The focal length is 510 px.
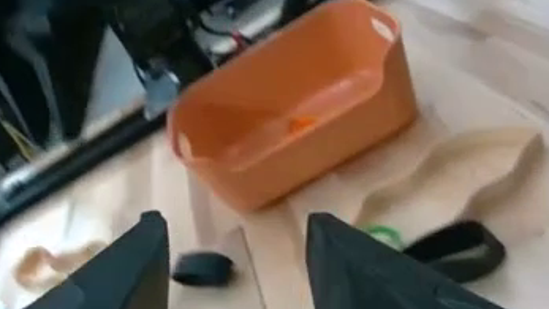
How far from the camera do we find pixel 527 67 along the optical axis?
419 millimetres

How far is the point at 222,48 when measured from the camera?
0.698 m

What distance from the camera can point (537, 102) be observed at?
38.5cm

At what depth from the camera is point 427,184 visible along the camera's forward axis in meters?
0.372

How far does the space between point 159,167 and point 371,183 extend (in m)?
0.281

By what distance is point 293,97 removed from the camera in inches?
20.58

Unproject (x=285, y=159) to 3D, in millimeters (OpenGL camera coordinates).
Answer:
(7, -4, -408)

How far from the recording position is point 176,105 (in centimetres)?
48.6

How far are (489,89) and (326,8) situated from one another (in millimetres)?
161

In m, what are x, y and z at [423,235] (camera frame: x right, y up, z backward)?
(0.091, -0.050, -0.341)

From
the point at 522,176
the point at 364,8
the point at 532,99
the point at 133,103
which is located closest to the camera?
the point at 522,176

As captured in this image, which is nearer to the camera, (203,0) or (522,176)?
(522,176)

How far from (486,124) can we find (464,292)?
342 mm

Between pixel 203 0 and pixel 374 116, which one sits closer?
pixel 374 116

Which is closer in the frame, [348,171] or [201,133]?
[348,171]

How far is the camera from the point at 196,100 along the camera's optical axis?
19.69 inches

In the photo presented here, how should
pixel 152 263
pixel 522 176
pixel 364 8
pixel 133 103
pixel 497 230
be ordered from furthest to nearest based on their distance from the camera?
1. pixel 133 103
2. pixel 364 8
3. pixel 522 176
4. pixel 497 230
5. pixel 152 263

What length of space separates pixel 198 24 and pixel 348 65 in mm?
243

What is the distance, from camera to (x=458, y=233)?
1.004 ft

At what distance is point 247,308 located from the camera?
0.360 metres

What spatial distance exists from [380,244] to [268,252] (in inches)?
12.16

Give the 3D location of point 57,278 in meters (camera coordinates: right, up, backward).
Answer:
(-0.224, -0.128, -0.505)

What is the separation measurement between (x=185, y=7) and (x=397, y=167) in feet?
1.235
